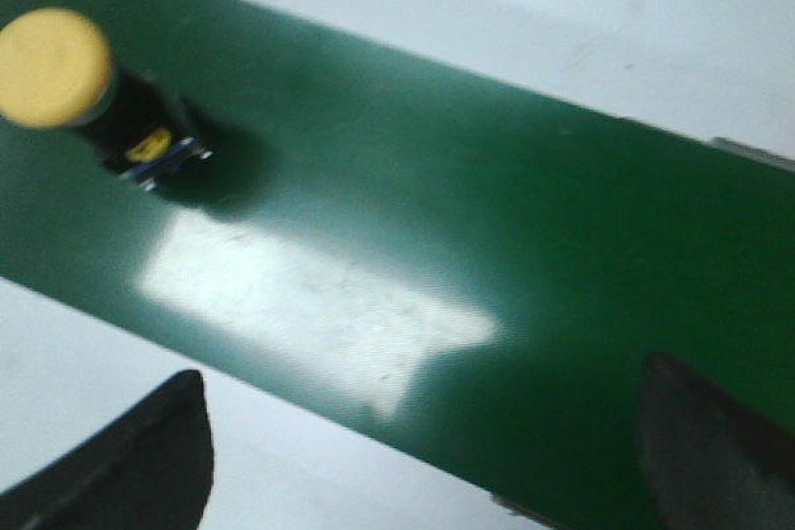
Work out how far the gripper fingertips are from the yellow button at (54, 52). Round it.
Close to 0.15 meters.
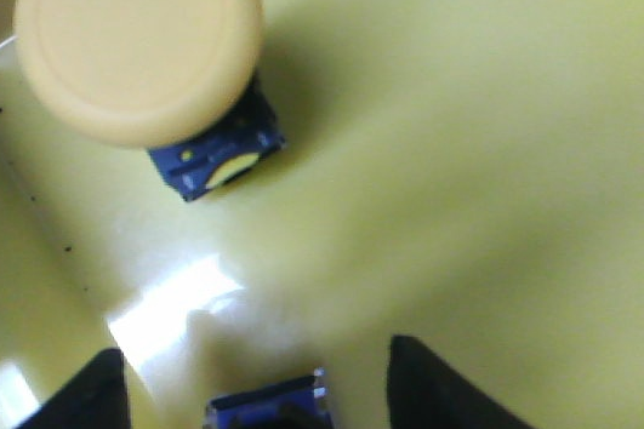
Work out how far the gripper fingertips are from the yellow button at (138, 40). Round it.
Close to 0.07 meters.
